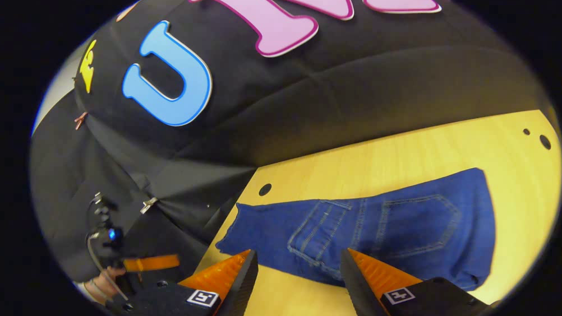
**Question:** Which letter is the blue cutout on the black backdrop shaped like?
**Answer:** the letter U

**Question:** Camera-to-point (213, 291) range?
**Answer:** It's about 6.8 cm away.

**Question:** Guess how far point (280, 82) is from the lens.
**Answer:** It's roughly 33.0 cm from the lens.

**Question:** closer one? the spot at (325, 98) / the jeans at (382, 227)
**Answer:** The jeans, by the look of it.

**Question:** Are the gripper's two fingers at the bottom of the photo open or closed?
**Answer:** open

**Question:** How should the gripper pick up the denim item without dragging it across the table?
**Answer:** Pinch a fold of the fabric firmly and lift it straight up before moving it.

